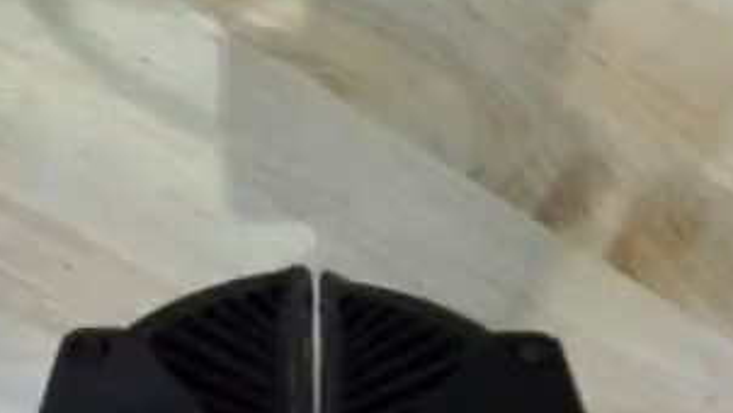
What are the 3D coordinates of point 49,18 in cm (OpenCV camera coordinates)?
(-9.8, -5.8, 26.9)

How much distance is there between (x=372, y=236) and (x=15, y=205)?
0.125 meters

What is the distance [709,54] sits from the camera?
0.299 metres

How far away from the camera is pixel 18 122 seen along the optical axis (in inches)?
11.20

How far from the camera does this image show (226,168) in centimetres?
30.0

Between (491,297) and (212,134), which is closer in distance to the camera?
(212,134)

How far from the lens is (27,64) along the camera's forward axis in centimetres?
27.5

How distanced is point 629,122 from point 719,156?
0.120 ft

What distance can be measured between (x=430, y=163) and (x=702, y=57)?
94 millimetres

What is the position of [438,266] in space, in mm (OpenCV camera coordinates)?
(26, 22, 328)

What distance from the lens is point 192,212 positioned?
30.7 centimetres

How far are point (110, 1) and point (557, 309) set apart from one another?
0.645 ft

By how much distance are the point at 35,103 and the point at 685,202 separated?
0.746 feet

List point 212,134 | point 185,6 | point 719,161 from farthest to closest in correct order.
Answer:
point 719,161 → point 212,134 → point 185,6

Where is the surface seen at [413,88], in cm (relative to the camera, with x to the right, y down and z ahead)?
(1.5, -3.9, 29.4)

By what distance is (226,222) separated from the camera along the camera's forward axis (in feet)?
1.017

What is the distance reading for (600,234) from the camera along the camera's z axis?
32.8 centimetres

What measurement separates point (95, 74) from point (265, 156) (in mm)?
62

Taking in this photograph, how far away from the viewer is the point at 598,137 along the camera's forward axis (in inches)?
12.19

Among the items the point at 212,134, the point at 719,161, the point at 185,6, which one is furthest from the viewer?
the point at 719,161

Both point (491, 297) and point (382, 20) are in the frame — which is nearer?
point (382, 20)

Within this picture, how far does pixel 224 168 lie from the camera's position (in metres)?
0.300
